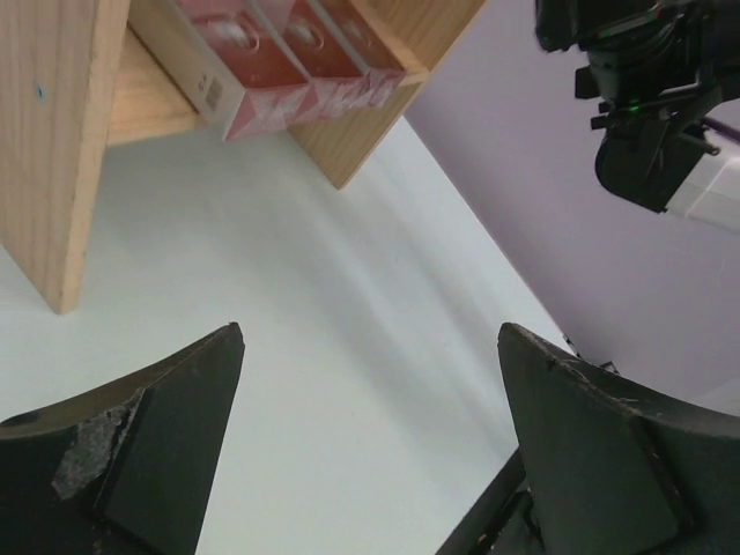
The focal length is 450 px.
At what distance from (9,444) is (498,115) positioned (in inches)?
35.34

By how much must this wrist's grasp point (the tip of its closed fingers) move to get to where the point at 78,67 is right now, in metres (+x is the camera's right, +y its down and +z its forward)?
(-0.139, -0.116, 0.063)

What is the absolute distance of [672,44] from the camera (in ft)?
1.00

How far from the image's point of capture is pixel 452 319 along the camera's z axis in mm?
652

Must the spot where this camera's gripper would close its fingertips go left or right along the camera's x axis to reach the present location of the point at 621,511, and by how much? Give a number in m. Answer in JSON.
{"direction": "right", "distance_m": 0.044}

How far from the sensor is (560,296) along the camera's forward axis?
867 millimetres

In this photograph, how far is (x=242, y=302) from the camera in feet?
1.54

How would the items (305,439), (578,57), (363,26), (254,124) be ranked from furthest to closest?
(578,57), (305,439), (363,26), (254,124)

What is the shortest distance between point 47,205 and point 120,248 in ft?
0.45

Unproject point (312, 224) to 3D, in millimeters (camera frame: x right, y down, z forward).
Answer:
(-78, -65, 588)

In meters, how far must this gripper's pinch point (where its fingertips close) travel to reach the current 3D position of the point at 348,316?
0.40

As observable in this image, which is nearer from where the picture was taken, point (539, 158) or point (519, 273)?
point (539, 158)

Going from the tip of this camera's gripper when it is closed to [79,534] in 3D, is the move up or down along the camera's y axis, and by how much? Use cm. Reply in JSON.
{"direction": "down", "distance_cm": 2.3}

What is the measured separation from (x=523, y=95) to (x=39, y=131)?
759 mm

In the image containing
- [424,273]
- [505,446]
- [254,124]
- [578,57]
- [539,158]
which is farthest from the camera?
[539,158]

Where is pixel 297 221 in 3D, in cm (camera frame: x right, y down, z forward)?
(-9.6, -6.8, 57.6)

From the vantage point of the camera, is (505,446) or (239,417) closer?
(239,417)

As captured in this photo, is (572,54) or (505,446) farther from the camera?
(572,54)

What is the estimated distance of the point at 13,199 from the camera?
12.67 inches

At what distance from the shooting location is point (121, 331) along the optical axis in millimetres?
388

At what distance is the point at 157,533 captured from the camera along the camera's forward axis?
90mm

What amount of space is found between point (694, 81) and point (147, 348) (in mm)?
485

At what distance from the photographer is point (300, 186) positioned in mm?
612

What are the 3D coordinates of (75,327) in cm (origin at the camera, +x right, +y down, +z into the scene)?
(-24.7, 4.6, 36.9)

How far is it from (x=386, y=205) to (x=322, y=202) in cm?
12.5

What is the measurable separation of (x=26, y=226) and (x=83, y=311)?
0.09 metres

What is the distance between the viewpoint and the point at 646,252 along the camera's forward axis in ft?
2.47
